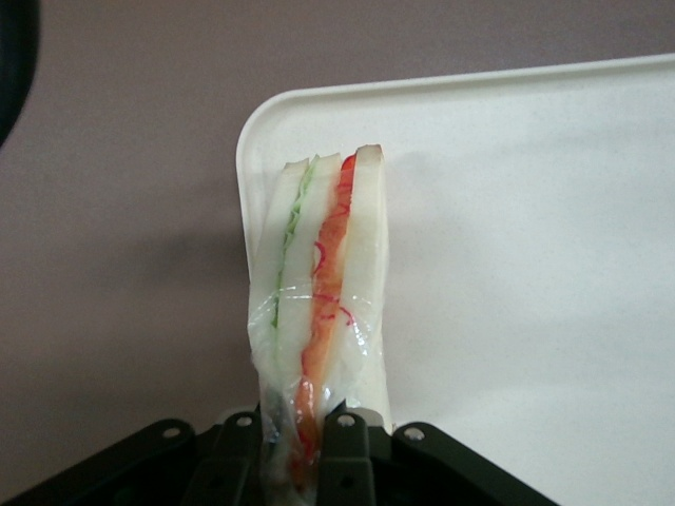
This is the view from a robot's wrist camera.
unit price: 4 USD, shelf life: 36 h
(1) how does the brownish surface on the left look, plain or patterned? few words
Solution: plain, no bold pattern
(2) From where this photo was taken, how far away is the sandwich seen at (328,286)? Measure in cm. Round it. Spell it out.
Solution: fourteen centimetres
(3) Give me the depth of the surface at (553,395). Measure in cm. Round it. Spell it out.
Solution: twenty-two centimetres
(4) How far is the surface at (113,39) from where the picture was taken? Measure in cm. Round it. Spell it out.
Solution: twenty-one centimetres
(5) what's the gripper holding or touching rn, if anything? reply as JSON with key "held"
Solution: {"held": "wrapped sandwich"}
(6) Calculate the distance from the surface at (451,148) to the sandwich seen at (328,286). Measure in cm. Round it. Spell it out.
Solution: eleven centimetres
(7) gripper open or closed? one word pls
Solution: closed
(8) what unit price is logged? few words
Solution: 4 USD
